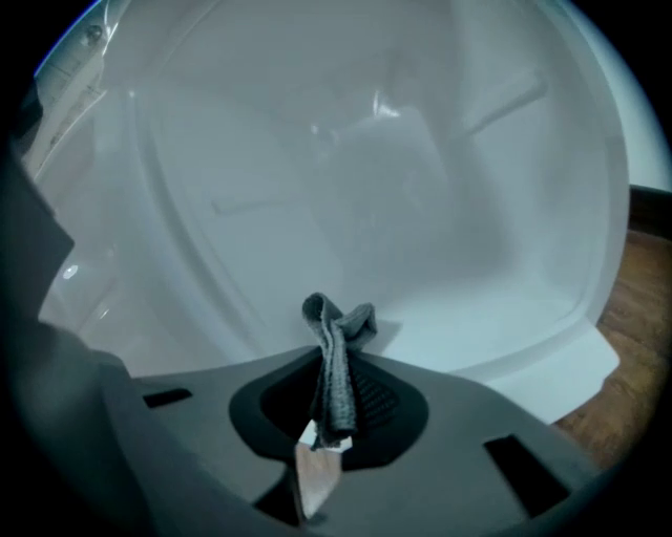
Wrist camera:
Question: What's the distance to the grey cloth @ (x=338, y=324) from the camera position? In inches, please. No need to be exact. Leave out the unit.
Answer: 4

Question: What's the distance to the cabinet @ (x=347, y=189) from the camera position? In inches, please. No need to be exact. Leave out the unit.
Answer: 7

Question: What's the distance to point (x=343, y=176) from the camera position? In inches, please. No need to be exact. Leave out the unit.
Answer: 7

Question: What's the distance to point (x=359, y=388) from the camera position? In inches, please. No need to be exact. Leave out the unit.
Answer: 3

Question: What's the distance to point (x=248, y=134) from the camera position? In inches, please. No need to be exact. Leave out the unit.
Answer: 6

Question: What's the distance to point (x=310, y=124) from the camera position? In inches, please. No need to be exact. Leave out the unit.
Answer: 6

